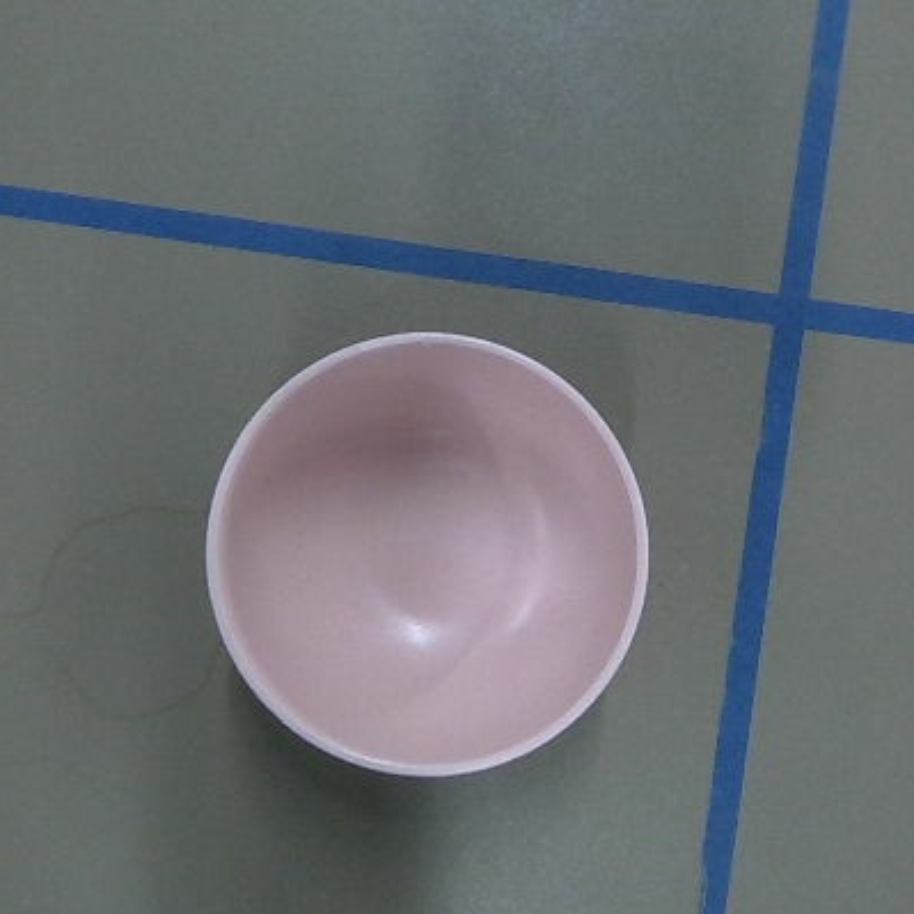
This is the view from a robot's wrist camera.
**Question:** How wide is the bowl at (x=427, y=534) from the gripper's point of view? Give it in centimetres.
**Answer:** 12.2 centimetres or so.

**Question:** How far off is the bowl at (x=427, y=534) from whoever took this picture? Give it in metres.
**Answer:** Roughly 0.349 metres from the viewpoint.

